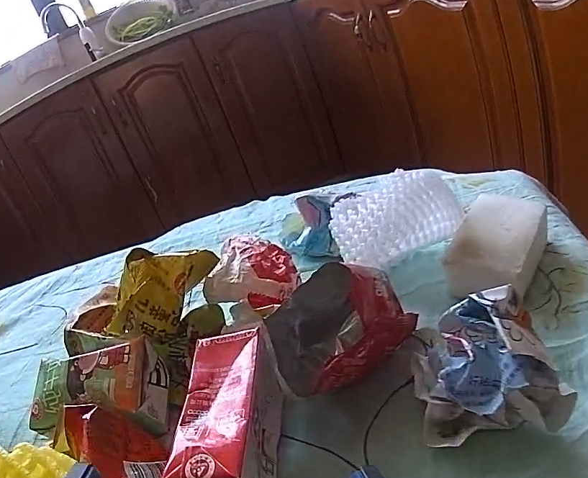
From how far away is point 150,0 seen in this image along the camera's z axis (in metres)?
1.649

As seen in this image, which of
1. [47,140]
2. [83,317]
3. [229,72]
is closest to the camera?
[83,317]

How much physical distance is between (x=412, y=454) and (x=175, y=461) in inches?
3.94

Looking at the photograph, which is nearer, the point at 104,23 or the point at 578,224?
the point at 578,224

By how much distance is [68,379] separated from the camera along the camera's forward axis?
205 mm

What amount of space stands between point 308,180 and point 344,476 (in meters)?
1.537

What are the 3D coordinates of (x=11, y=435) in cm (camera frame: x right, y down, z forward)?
(-20.1, 13.2, 24.6)

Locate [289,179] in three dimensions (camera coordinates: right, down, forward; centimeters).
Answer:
(-1.2, -22.2, 164.9)

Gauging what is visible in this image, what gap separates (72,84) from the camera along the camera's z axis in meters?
1.275

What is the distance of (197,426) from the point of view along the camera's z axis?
0.154m

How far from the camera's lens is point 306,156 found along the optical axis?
1.636 m

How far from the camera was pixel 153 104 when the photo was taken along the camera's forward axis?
1393mm

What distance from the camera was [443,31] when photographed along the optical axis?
33.47 inches

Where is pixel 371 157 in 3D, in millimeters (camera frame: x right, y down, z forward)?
(260, -280, 1464)

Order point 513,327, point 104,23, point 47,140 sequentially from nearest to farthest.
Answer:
point 513,327
point 47,140
point 104,23

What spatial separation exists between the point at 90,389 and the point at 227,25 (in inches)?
57.01

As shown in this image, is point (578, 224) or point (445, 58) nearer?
point (578, 224)

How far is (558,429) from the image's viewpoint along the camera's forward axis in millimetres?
147

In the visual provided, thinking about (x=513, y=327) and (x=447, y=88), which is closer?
(x=513, y=327)

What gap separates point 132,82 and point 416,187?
133.1cm

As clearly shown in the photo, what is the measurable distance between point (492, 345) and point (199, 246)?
1.043 feet

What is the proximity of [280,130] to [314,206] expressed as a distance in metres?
1.312

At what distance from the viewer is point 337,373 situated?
0.184 metres
